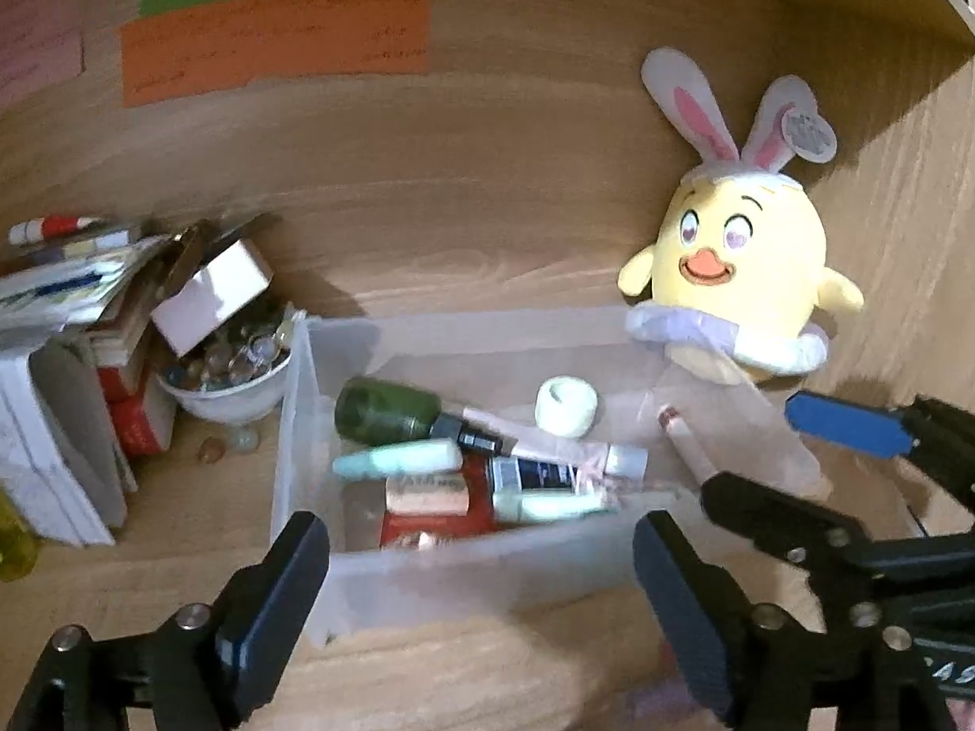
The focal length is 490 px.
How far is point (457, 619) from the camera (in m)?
0.217
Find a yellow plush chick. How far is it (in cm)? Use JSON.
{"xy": [739, 253], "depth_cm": 30.3}
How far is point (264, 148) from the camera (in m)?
0.271
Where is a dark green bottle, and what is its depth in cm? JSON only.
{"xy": [374, 413], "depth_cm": 26.2}
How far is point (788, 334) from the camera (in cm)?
30.4
